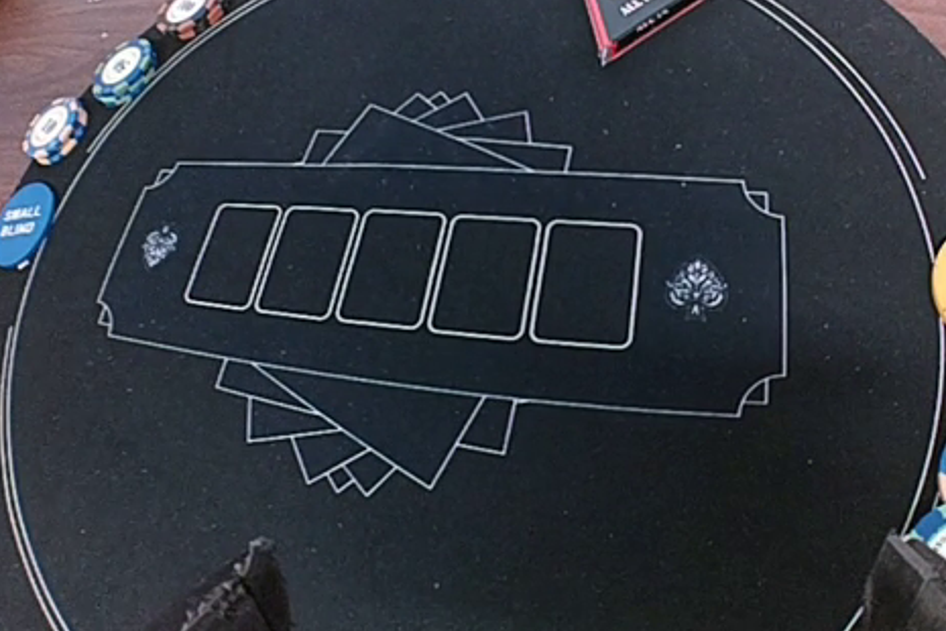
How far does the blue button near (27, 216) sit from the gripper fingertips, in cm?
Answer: approx. 33.8 centimeters
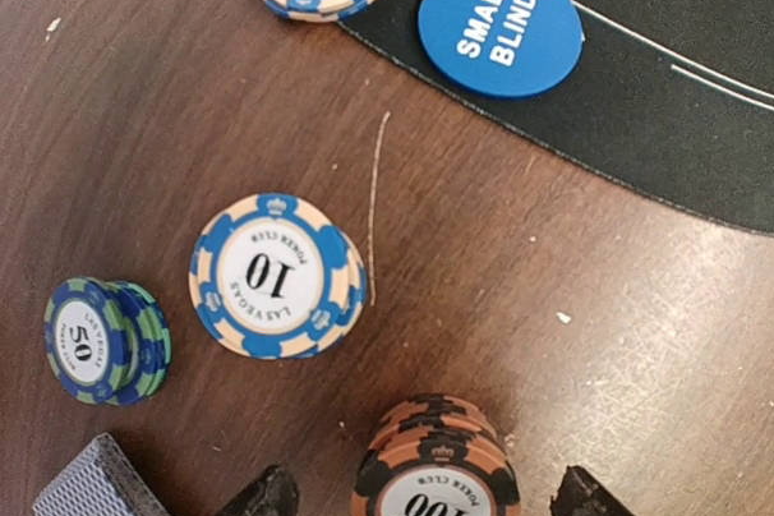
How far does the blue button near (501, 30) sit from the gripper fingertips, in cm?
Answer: approx. 12.5 centimeters
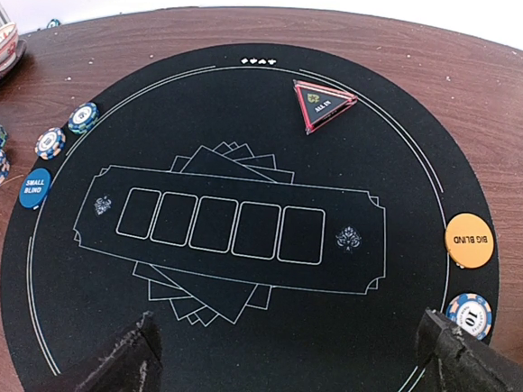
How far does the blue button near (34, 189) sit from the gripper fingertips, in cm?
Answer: approx. 31.9 centimeters
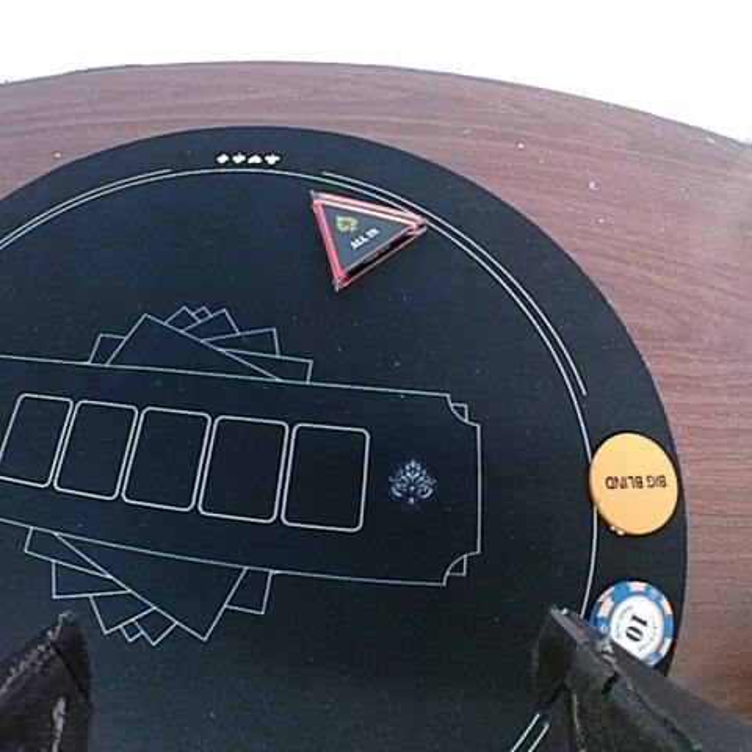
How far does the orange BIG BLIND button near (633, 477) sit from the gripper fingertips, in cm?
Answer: approx. 19.0 centimeters
